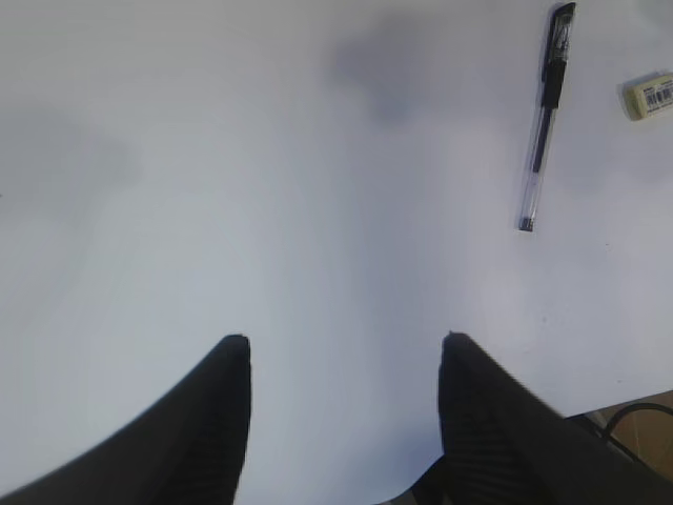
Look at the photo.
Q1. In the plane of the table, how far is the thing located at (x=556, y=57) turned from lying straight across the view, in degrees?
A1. 82

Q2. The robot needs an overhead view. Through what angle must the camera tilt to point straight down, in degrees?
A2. 9

